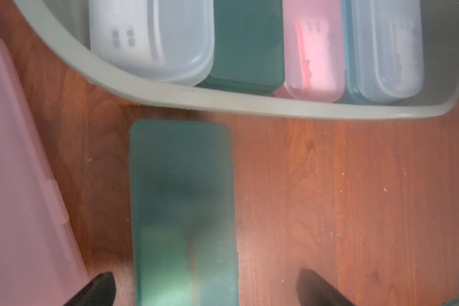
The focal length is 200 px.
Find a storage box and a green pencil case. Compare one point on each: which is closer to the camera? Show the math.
Storage box: at (235, 106), depth ≈ 9.8 cm
Green pencil case: at (183, 214), depth ≈ 13.1 cm
Compare the depths: 9.8 < 13.1
Answer: storage box
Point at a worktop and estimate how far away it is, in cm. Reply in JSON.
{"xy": [357, 198], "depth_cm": 22.0}
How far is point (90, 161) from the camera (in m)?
0.13
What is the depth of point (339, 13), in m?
0.19
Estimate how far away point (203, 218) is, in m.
0.14
